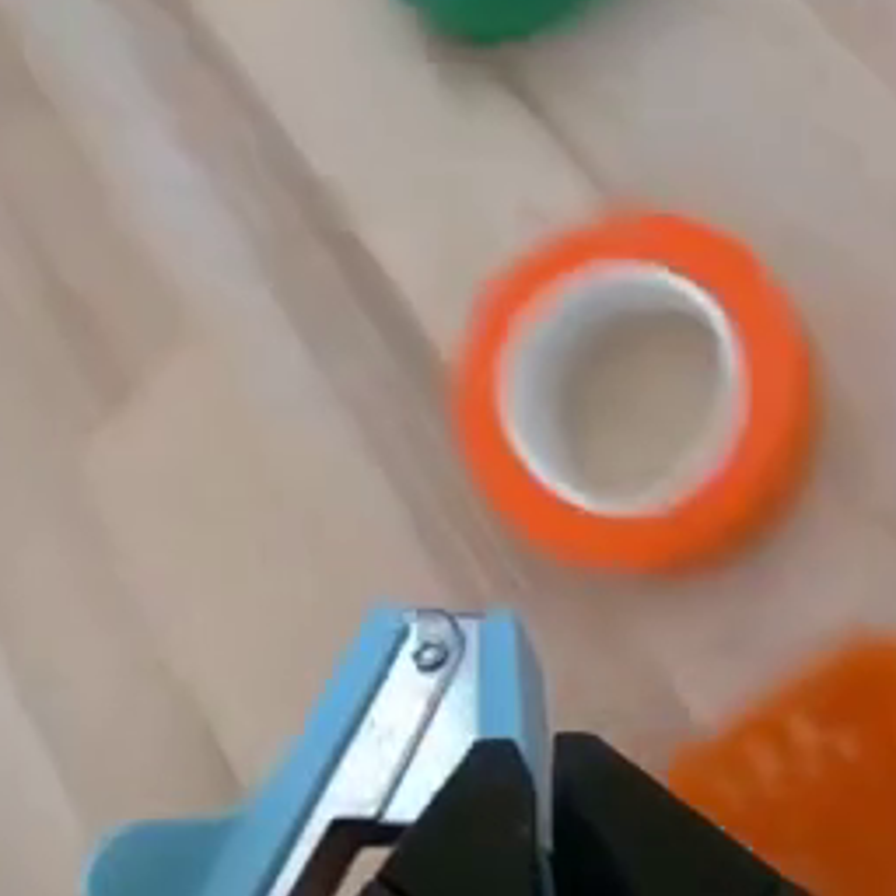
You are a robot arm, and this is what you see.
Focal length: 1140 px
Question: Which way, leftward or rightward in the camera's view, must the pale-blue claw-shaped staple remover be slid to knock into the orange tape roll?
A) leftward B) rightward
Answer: B

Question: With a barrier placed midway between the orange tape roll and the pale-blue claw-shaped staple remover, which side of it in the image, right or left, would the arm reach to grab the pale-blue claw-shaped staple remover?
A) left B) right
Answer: A

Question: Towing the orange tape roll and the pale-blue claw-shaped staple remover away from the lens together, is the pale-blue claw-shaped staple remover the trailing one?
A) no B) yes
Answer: B

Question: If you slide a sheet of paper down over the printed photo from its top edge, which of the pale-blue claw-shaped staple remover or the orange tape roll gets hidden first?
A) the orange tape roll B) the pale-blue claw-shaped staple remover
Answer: A

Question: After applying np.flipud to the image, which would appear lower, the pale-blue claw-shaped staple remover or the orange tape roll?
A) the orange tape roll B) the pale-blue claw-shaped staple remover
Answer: A

